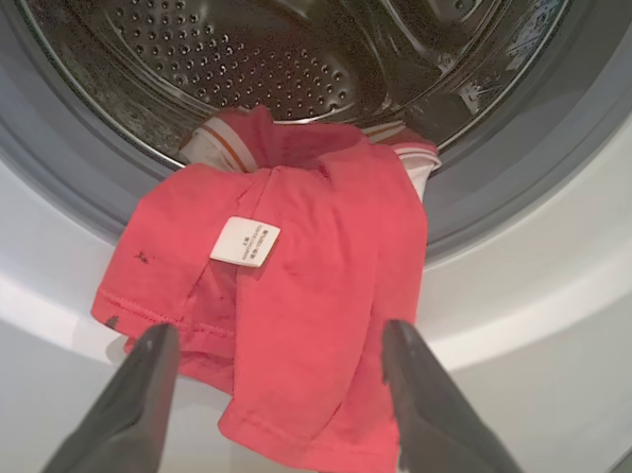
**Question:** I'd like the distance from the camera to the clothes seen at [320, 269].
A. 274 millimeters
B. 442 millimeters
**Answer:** A

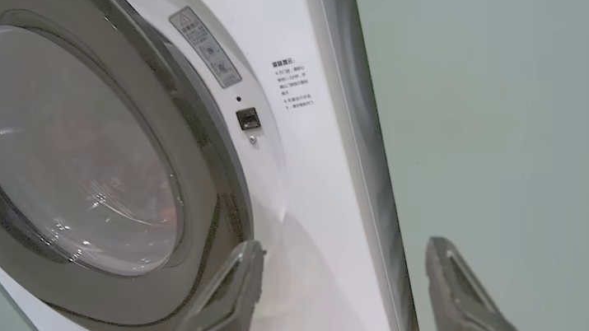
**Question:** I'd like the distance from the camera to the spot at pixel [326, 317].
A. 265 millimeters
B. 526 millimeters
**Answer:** B

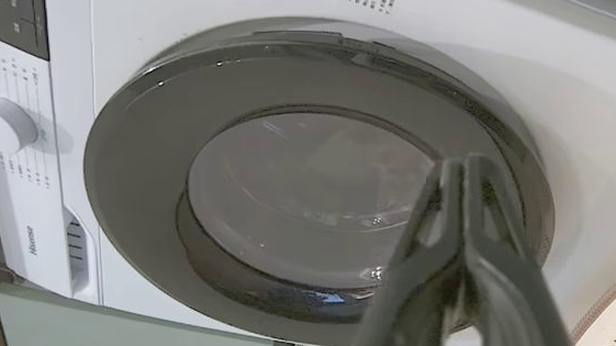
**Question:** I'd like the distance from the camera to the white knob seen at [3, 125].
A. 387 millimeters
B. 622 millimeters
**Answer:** B

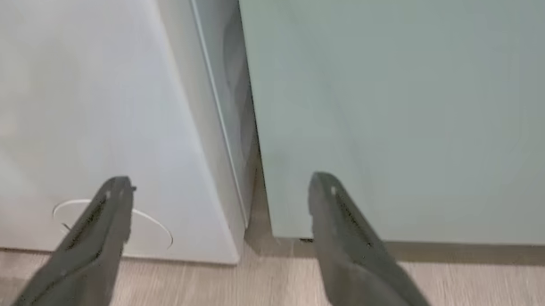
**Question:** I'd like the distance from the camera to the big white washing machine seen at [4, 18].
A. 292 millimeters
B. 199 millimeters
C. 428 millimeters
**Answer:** B

